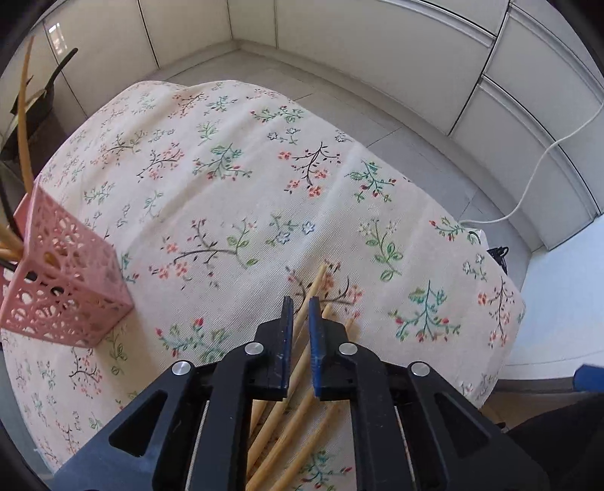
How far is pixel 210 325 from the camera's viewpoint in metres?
0.133

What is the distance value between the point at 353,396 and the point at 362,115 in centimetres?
72.7

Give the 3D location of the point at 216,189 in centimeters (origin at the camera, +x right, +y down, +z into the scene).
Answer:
(-6.8, -4.6, 17.2)

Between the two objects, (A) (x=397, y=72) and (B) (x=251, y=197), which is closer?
(B) (x=251, y=197)

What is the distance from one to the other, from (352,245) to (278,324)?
0.263 ft

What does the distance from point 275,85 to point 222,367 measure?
86.7cm

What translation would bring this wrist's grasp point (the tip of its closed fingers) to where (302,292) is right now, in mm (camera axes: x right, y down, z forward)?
(1, -6, 13)

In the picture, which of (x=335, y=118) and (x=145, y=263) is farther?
(x=335, y=118)

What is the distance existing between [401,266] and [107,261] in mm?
218

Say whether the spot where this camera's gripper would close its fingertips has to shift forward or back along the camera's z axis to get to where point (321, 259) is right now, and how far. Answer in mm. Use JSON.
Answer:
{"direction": "forward", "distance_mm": 21}

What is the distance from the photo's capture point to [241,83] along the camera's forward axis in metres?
0.249

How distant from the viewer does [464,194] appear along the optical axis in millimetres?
502

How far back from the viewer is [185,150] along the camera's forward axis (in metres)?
0.191

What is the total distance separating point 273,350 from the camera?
82 mm

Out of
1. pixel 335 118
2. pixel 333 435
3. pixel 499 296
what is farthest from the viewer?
pixel 335 118

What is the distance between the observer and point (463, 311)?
13.5cm

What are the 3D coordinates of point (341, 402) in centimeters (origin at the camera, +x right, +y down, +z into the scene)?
(2.4, 9.3, 11.6)

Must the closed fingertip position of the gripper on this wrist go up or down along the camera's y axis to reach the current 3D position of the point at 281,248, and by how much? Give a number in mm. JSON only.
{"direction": "up", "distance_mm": 34}

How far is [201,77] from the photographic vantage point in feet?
2.433

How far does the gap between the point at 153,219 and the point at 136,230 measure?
0.018m

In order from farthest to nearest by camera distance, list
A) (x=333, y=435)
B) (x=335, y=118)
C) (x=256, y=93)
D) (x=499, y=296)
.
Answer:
(x=335, y=118)
(x=256, y=93)
(x=499, y=296)
(x=333, y=435)

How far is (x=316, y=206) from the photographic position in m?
0.167

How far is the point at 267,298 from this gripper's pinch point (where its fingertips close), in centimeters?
2.4

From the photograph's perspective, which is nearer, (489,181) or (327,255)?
(327,255)

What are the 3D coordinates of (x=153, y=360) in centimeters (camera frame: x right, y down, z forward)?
(-10.1, 7.7, 12.1)

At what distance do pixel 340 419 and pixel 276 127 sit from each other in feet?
0.790

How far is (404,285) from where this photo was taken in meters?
0.145
